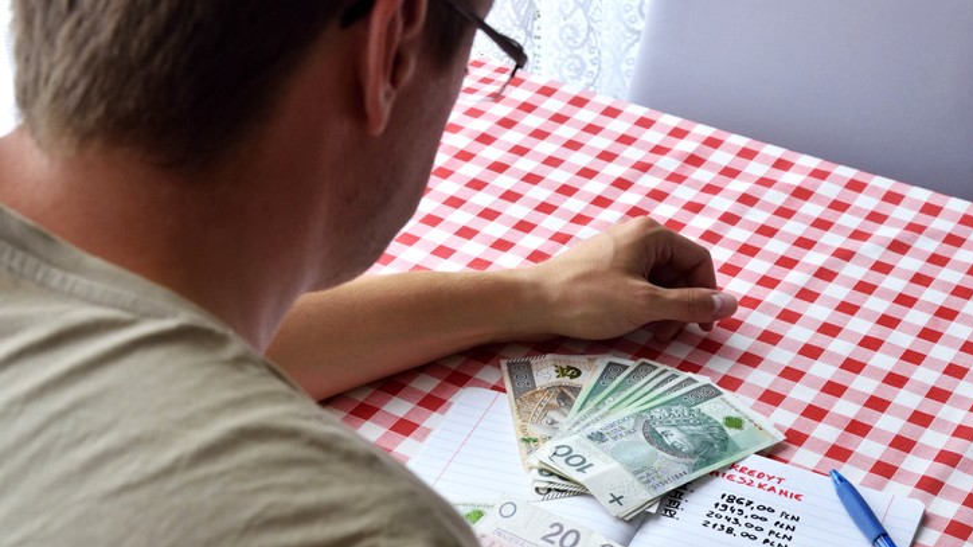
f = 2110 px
Question: Checking: how far is the polish zloty banknote at <657, 448> from the notebook at <669, 538>? Use a full sentence.
Answer: From the polish zloty banknote at <657, 448> to the notebook at <669, 538> it is 0.07 m.

Question: So how long's the polish zloty banknote at <657, 448>? Use a full sentence.
Answer: The estimate for the length of the polish zloty banknote at <657, 448> is 0.14 m.

Question: Estimate the camera's range to the notebook. Use a full sentence.
Answer: The distance between the lens and the notebook is 1.20 m.

